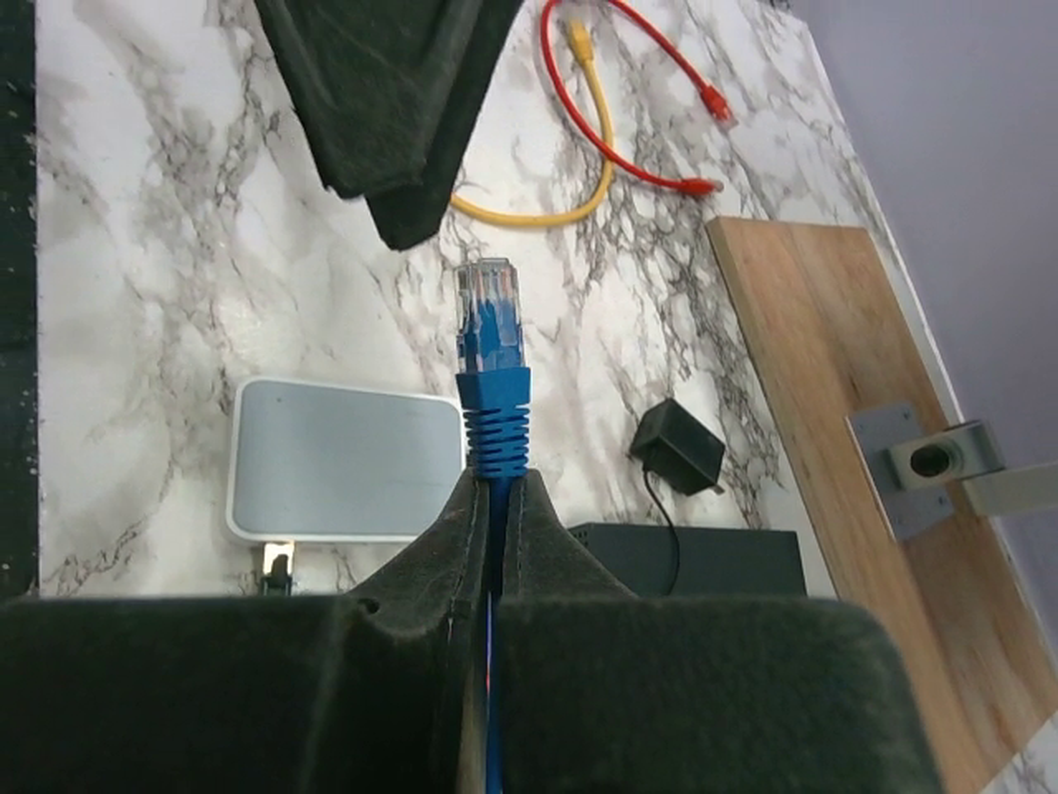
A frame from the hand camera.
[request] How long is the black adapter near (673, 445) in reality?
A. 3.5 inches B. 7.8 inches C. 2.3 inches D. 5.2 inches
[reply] C
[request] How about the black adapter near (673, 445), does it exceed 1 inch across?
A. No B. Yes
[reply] B
